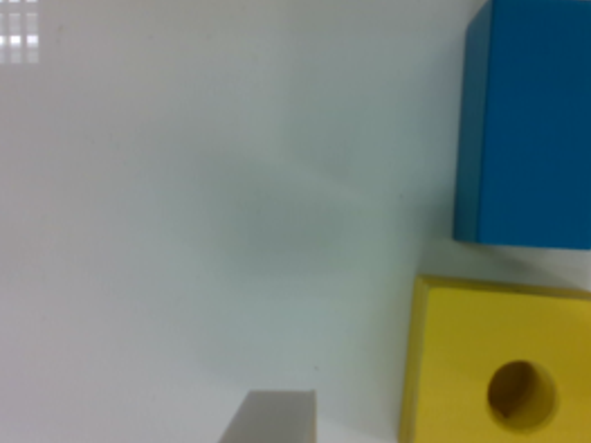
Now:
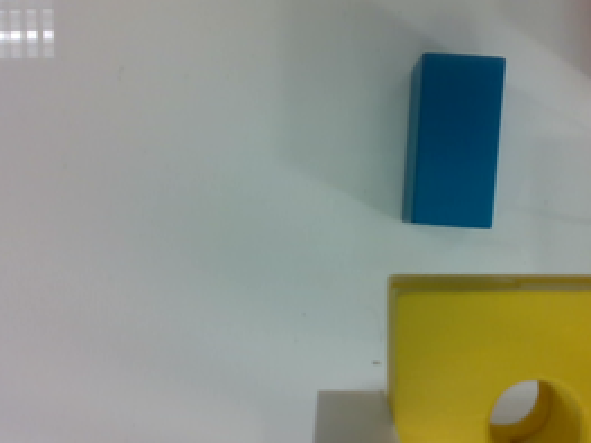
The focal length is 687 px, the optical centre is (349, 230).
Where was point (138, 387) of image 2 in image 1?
out of view
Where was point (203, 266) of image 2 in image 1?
[172, 304]
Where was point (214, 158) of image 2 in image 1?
[189, 152]
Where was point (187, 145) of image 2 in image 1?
[151, 133]
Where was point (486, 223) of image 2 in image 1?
[585, 243]
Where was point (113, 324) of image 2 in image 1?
[45, 387]
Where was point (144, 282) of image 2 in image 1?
[89, 327]
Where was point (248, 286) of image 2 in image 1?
[235, 333]
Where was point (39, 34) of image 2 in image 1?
out of view
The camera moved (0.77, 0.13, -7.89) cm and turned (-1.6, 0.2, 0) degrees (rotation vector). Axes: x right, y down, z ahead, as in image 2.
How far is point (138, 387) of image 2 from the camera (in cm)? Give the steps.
Match in image 1: out of view, so can't triangulate
Depth ≈ 27.6 cm
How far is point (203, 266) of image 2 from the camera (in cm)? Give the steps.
Match in image 1: (172, 304)
Lens distortion: small
Corrected for the turn = (172, 304) rotated by (1.6, -0.2, 0) degrees = (170, 285)
Parallax in x = 170 - 203 = -33 px
Pixels from centre = 170 - 349 = -179 px
Depth = (focal length * move right - pixels from centre * move ahead) / parallax = (687 * 0.77 - (-179) * (-7.89)) / (-33) = (528.99 - 1412.31) / (-33) = -883.32 / (-33) = 26.8 cm
